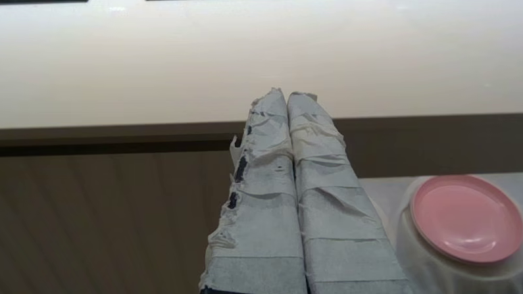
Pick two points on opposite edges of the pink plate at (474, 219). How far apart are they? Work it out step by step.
True size ≈ 19.8 cm
Opposite edges: (412, 219), (522, 219)
Size in the image = 522 − 412 = 110 px
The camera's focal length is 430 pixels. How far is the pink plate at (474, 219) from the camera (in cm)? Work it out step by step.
Depth = focal length × true size / size in the image = 430 × 19.8 / 110 = 77.4 cm
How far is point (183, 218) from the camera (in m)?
0.51
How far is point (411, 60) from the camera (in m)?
0.49
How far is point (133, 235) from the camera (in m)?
0.53
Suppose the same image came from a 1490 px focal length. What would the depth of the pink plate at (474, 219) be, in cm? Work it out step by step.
Depth = focal length × true size / size in the image = 1490 × 19.8 / 110 = 268.2 cm
